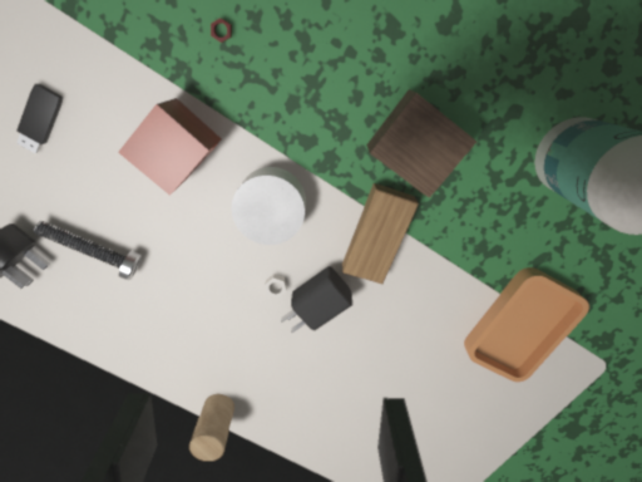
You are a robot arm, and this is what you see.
Operator: Measure the nut near column 271, row 289 to the block near column 379, row 234, straight line.
Robot: about 102 millimetres
Operator: Please tell me the depth of the spot at column 494, row 449 as seen from the camera.
Robot: about 450 millimetres
Operator: please estimate depth for the plug near column 319, row 300
Robot: about 353 millimetres
Operator: Which is nearer to the camera, would you say: the bottle near column 596, row 170 or the bolt near column 90, row 249?
Robot: the bottle
